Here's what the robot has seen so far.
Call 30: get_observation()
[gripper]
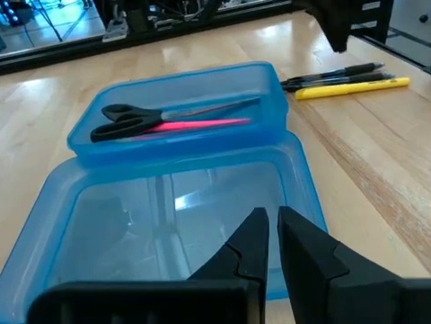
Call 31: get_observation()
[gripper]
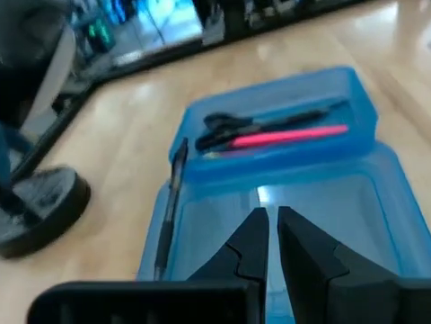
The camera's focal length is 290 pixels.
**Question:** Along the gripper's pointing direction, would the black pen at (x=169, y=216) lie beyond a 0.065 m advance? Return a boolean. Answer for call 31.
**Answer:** True

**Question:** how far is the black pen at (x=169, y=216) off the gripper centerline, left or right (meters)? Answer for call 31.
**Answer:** Left 0.080 m.

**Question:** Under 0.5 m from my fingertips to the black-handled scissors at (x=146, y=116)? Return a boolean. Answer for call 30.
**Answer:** True

